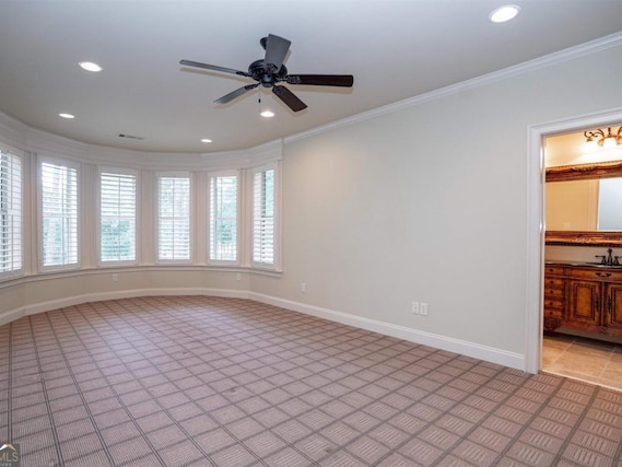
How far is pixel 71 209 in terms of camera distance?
5.67 meters

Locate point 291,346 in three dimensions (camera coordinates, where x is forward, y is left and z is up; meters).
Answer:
(3.92, 0.22, -1.23)

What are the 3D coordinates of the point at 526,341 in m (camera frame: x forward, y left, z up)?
(3.26, -1.92, -0.97)

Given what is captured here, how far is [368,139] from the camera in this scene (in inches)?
177

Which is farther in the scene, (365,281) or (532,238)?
(365,281)

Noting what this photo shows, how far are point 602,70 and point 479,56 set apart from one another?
0.91m

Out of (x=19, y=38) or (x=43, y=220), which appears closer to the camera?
(x=19, y=38)

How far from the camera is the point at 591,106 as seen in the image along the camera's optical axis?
2921 millimetres

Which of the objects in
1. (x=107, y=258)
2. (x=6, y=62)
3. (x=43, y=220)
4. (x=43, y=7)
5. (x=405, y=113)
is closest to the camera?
(x=43, y=7)

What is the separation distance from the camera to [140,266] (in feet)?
21.5

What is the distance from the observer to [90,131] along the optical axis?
5.15m

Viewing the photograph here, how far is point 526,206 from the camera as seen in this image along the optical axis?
3249mm

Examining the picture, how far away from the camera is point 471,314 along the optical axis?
11.8 feet

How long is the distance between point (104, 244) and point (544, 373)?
649 centimetres

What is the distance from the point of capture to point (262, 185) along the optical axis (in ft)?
20.1

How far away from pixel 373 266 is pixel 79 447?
3319mm

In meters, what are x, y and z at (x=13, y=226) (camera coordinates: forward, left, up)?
(4.68, 4.00, 0.09)

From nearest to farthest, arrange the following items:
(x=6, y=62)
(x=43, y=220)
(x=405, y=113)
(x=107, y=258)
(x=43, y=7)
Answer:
(x=43, y=7), (x=6, y=62), (x=405, y=113), (x=43, y=220), (x=107, y=258)

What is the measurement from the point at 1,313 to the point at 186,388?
3474 millimetres

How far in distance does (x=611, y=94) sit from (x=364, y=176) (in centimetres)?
240

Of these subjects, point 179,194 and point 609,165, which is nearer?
point 609,165

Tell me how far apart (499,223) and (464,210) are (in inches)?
13.9

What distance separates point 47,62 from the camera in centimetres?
302
